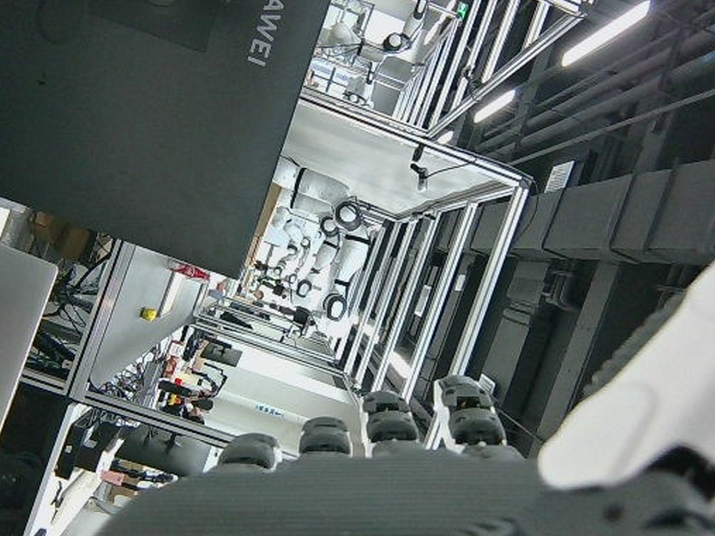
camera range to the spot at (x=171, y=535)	4 in
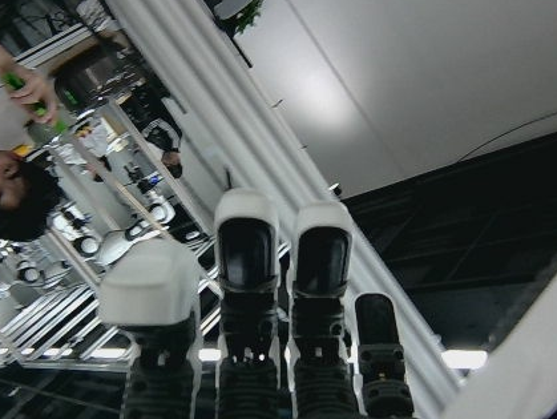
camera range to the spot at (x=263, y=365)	7 in
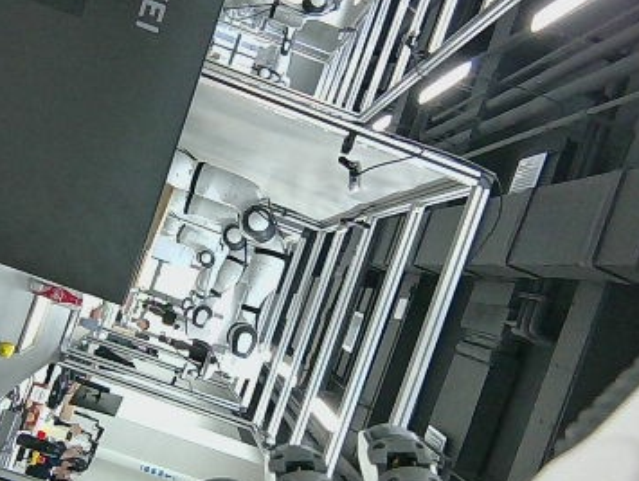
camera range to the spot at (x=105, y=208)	26 in
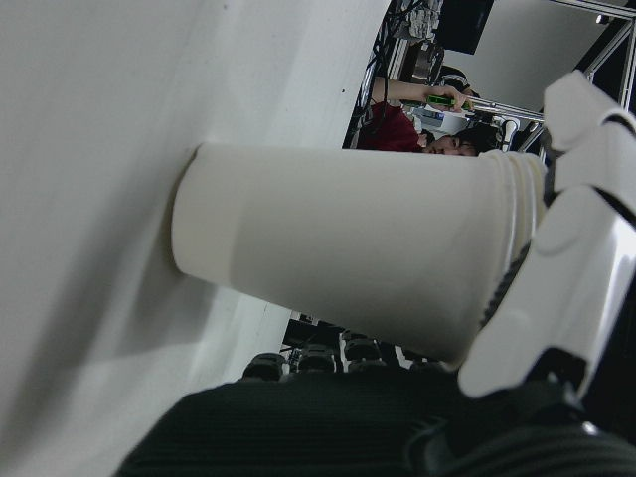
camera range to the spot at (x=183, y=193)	6 in
